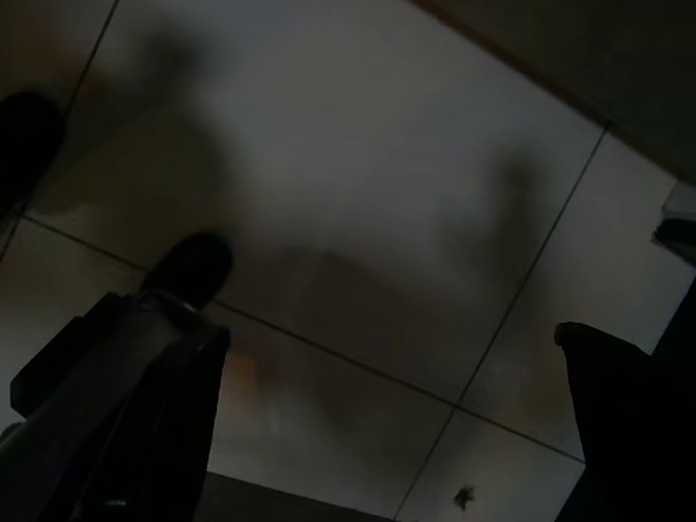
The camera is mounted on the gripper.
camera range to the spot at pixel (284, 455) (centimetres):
70.6
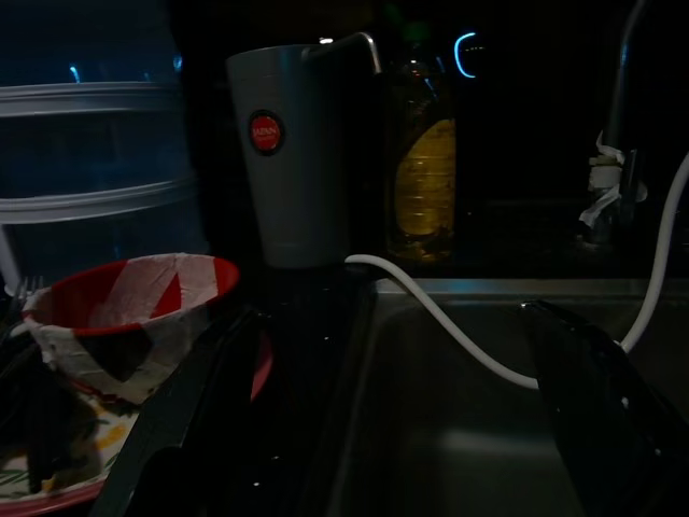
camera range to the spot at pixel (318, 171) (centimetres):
48.0
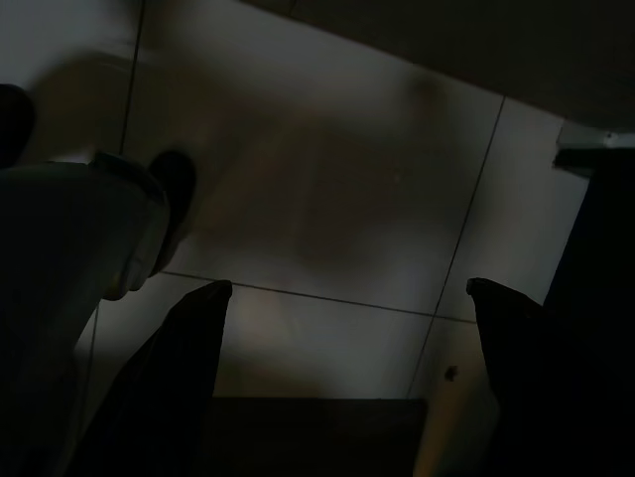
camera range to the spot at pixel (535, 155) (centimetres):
70.4
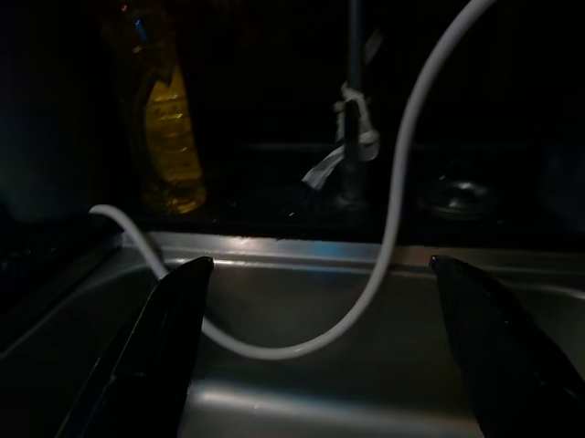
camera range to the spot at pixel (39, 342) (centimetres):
31.1
